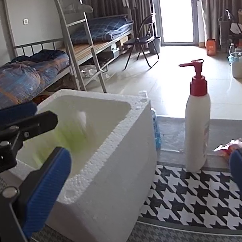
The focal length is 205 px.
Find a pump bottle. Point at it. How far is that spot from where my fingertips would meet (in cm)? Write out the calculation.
Where the fingertips would meet: pixel (151, 148), depth: about 12.9 cm
Pump bottle: pixel (198, 125), depth: about 30.1 cm
Ahead = object depth - fingertip depth = 30.1 - 12.9 = 17.2 cm
Right of the fingertips: about 7.2 cm
Down from the fingertips: about 1.4 cm
Total distance = sqrt(ahead^2 + right^2 + down^2) = sqrt(17.2^2 + 7.2^2 + 1.4^2) = 18.7 cm
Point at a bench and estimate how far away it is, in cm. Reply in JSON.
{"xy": [216, 201], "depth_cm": 27.9}
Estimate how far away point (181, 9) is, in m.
3.587
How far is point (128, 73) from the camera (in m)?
2.894
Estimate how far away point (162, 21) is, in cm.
379.0
